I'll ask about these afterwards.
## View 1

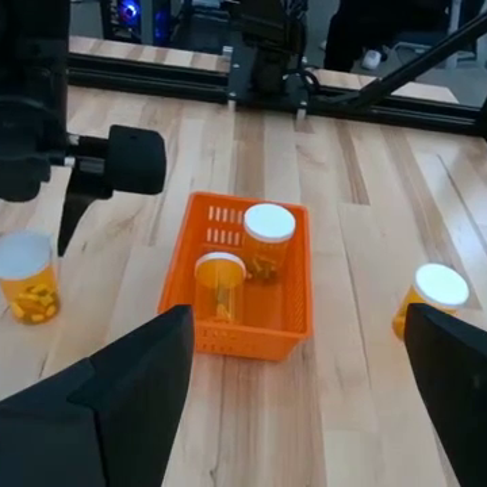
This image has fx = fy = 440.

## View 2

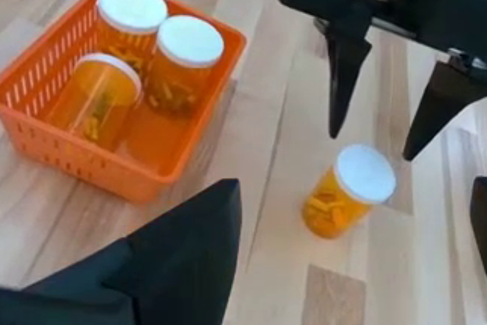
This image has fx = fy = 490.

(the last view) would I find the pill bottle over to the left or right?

Right

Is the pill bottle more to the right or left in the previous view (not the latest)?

Left

